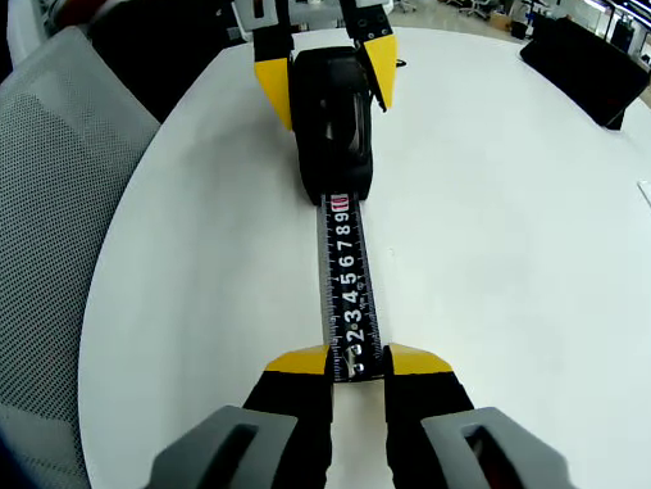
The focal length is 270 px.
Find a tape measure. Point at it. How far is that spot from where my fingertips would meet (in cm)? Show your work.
Where the fingertips would meet: at (359, 343), depth ≈ 12.5 cm
Tape measure: at (356, 349), depth ≈ 11.4 cm
Ahead = object depth − fingertip depth = 11.4 − 12.5 = -1.1 cm
Right of the fingertips ≈ -0.1 cm
Down from the fingertips ≈ -0.2 cm
Total distance = √(ahead² + right² + down²) = √((-1.1)² + (-0.1)² + (-0.2)²) = 1.1 cm
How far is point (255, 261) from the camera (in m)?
0.156
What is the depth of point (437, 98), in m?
0.261
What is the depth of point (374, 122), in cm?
23.3
